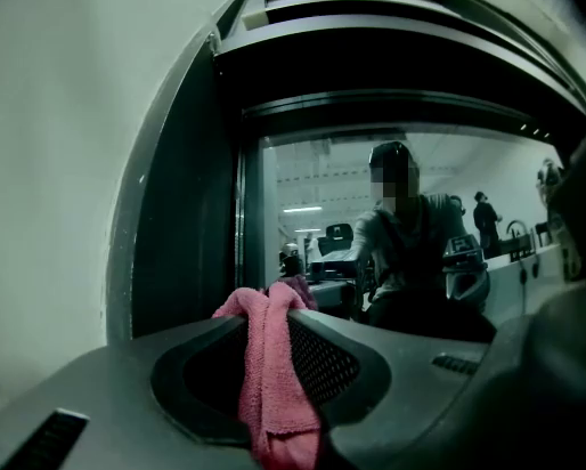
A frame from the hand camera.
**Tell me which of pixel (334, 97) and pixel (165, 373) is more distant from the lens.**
pixel (334, 97)

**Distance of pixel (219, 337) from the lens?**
2.5 in

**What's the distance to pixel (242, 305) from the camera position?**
3.7 in

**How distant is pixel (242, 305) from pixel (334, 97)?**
9.7 in

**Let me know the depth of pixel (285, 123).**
8.5 in

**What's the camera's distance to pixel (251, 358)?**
3.4 in

